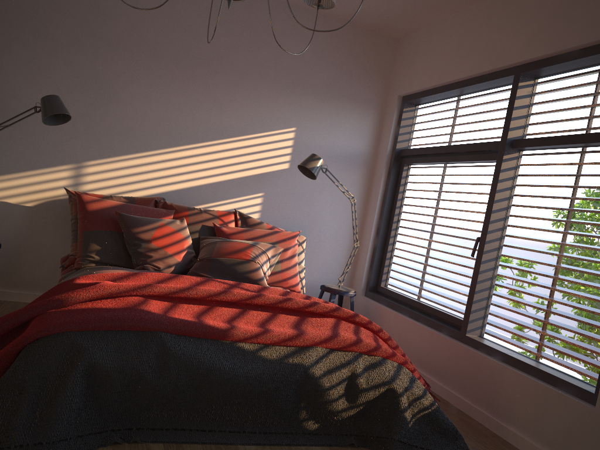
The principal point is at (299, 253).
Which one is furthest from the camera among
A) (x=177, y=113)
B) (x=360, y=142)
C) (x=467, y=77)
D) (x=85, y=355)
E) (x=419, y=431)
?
(x=360, y=142)

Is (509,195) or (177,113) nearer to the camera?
(509,195)

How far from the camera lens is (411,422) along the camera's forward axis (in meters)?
2.68

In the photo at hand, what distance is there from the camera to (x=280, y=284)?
405cm

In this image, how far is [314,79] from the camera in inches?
189

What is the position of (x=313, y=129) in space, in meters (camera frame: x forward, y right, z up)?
(4.85, 0.12, 1.16)

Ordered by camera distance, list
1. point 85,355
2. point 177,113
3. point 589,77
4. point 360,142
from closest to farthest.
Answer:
point 85,355
point 589,77
point 177,113
point 360,142

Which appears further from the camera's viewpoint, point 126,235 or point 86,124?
point 86,124

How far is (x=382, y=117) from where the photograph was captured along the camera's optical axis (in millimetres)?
5076

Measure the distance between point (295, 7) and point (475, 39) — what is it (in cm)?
165

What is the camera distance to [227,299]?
2.73 meters

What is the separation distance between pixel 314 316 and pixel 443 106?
2502 millimetres

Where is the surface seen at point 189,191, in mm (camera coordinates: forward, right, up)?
(4546, -968, 545)

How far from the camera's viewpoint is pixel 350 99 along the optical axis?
494 cm

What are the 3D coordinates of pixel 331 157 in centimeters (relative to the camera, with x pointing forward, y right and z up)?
(495, 30, 91)

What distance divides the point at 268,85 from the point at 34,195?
85.4 inches

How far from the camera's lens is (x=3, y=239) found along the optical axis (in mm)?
4108

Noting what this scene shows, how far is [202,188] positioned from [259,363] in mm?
2431

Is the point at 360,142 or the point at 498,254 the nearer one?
the point at 498,254

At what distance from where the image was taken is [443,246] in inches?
166

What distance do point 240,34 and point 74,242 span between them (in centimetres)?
225

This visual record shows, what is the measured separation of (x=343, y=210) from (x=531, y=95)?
2.03 m

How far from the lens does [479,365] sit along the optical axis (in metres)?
3.41
